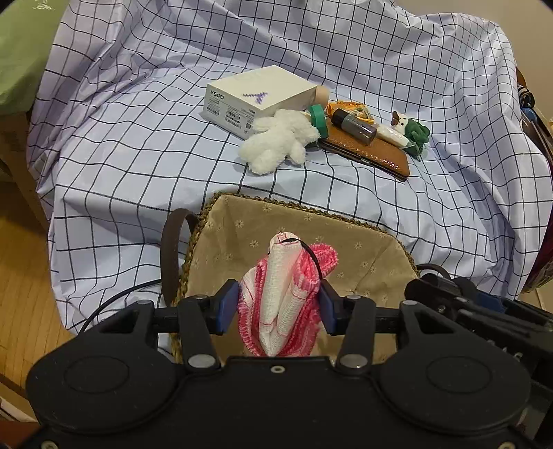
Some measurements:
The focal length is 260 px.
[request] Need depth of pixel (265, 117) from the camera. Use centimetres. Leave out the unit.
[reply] 29
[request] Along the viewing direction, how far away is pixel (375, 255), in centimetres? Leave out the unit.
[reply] 31
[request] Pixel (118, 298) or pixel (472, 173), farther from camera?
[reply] pixel (472, 173)
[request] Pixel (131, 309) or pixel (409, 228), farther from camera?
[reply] pixel (409, 228)
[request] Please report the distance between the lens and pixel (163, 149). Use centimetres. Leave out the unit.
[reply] 29
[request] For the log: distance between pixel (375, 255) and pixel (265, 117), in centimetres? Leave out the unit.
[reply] 22
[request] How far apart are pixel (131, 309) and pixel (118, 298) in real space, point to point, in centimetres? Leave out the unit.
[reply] 20
